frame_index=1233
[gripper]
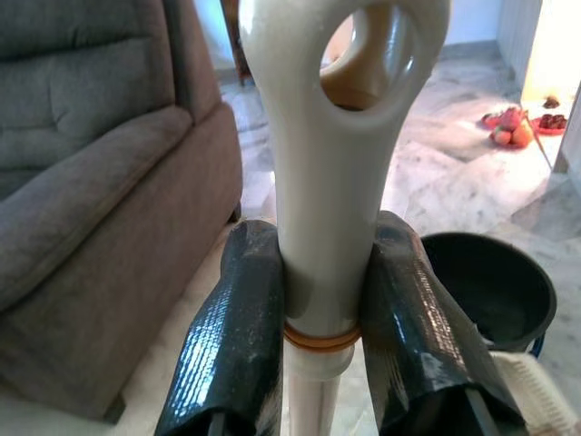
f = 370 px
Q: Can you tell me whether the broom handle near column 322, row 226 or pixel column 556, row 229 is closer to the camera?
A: the broom handle near column 322, row 226
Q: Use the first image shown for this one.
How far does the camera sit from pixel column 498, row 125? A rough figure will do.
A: 1.53 m
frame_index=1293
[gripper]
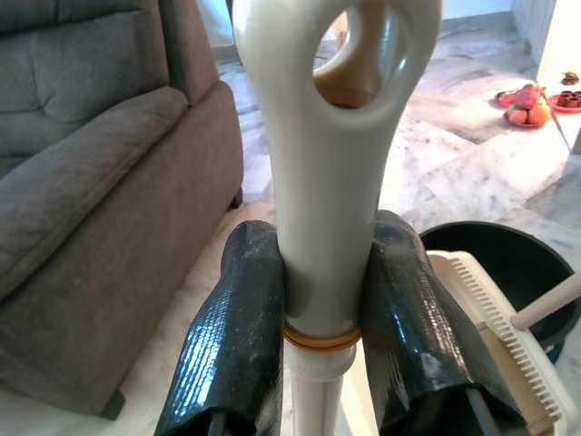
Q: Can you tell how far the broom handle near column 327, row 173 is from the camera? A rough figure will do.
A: 0.06 m
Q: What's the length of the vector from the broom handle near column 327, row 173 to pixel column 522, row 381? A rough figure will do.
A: 0.41 m
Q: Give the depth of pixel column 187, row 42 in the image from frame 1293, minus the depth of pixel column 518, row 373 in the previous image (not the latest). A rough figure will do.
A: 0.41 m
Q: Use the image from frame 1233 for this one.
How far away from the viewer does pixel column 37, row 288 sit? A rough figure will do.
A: 0.64 m
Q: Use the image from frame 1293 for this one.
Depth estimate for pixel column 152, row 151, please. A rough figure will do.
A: 0.84 m
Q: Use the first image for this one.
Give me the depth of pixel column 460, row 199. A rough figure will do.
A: 1.29 m
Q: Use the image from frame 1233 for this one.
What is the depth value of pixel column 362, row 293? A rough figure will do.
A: 0.09 m
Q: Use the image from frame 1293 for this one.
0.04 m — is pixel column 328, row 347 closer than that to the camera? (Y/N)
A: N
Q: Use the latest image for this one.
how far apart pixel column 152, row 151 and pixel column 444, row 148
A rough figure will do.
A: 1.08 m
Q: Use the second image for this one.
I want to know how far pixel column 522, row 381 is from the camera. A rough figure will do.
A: 0.36 m
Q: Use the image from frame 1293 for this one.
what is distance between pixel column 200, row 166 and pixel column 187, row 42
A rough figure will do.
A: 0.32 m
